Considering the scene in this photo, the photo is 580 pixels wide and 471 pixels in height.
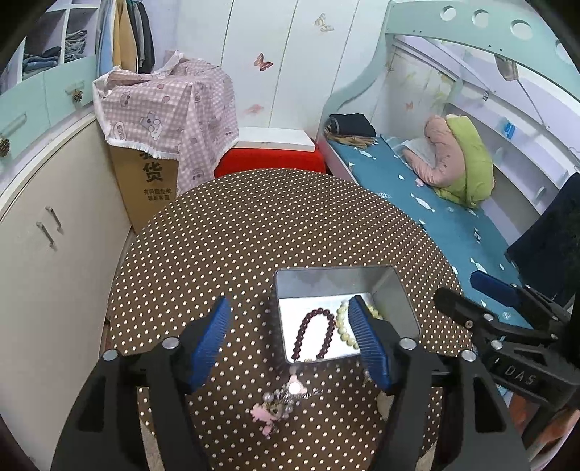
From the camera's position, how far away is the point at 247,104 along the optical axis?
134.3 centimetres

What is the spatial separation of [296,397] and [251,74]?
1650 mm

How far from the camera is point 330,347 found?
0.239 metres

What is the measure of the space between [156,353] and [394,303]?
0.250 meters

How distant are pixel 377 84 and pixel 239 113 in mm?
1074

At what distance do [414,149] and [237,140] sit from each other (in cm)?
124.2

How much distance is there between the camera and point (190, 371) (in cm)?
6.3

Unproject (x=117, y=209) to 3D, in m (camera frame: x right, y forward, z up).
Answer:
(-0.883, 0.886, 0.173)

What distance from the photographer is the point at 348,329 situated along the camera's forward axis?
255mm

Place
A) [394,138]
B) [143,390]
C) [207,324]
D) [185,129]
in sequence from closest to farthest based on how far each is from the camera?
[207,324] < [143,390] < [185,129] < [394,138]

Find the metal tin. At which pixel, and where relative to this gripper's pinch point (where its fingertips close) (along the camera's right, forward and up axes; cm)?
[396,307], offset (12.5, 10.6, -4.1)

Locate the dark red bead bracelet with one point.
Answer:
(314, 334)

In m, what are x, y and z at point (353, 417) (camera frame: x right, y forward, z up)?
(0.069, 0.184, -0.191)

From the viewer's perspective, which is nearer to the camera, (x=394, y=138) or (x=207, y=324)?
(x=207, y=324)

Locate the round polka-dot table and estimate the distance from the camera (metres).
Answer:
(253, 232), 0.343 metres

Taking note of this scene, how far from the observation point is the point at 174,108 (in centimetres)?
63.9

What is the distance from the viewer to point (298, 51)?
109.6cm

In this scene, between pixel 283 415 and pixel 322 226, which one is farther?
pixel 322 226

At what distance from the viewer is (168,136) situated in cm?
70.0

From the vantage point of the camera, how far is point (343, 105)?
143.7cm
